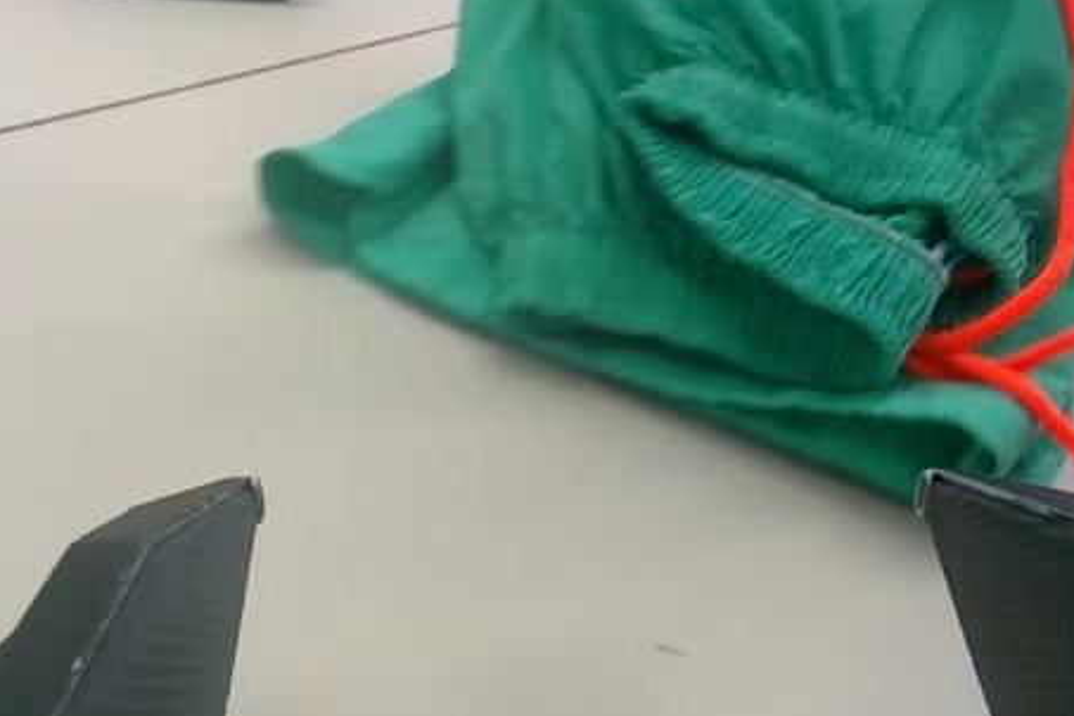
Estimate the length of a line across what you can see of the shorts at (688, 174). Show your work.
Real size ≈ 22.4 cm
Edges: (261, 164), (1055, 184)
Size in pixels = sqrt((1055 - 261)^2 + (184 - 164)^2) = 794 px
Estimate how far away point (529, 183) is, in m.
0.259
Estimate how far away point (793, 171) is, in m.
0.239
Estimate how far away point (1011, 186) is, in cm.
25.0
